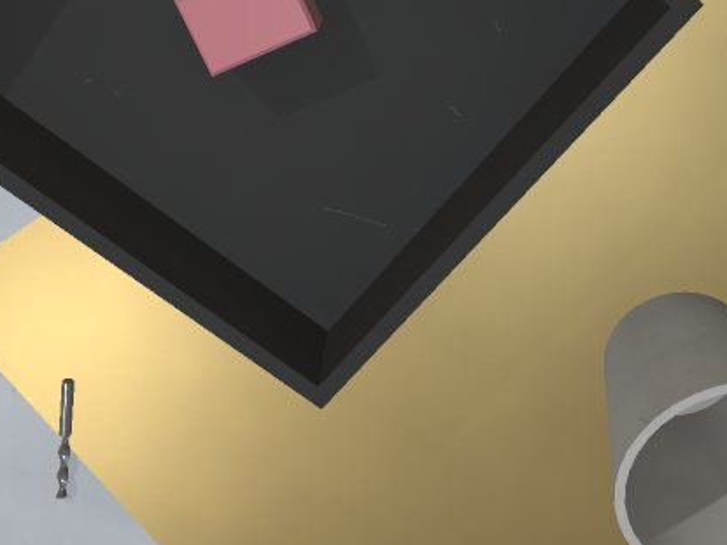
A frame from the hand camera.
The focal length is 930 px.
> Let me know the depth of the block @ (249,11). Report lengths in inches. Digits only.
10.6
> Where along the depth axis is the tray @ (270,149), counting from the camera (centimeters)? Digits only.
31.0
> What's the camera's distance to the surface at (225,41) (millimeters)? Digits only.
274
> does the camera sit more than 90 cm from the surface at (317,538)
Nope.
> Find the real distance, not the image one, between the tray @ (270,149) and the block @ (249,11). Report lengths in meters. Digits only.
0.053
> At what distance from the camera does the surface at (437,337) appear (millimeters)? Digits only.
340
